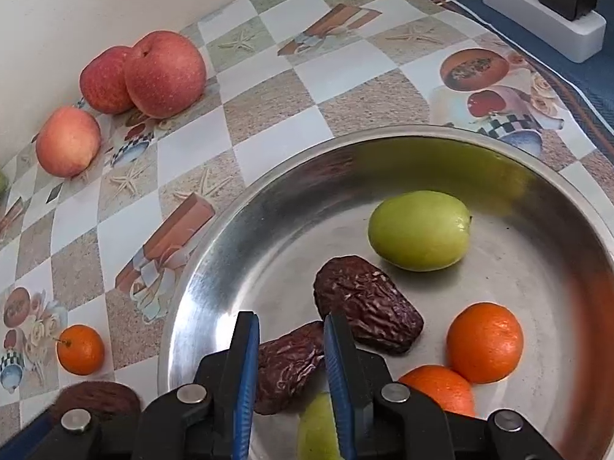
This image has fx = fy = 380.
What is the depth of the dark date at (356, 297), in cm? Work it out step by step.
Actual span ~ 5.5 cm
Opposite edges: (318, 271), (417, 338)
Span in the image = sqrt((417 - 318)**2 + (338 - 271)**2) = 120 px
Depth = focal length * actual span / span in the image = 380 * 5.5 / 120 = 17.4 cm
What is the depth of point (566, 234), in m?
0.144
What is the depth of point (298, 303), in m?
0.201
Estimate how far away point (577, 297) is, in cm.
13.8
